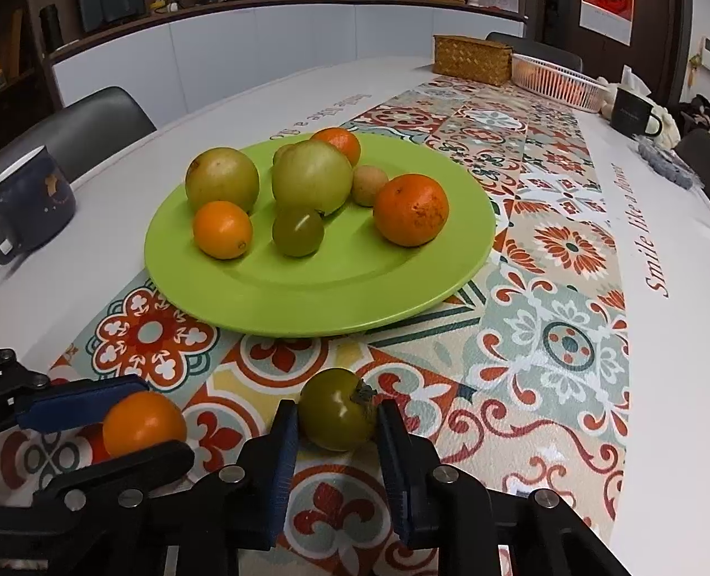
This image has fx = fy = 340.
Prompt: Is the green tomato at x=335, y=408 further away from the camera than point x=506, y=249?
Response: no

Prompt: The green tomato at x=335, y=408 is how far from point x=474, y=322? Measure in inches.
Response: 3.5

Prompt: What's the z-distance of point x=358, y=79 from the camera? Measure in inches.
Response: 22.6

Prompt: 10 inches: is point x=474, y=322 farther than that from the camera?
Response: no

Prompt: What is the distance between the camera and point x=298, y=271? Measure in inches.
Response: 7.1

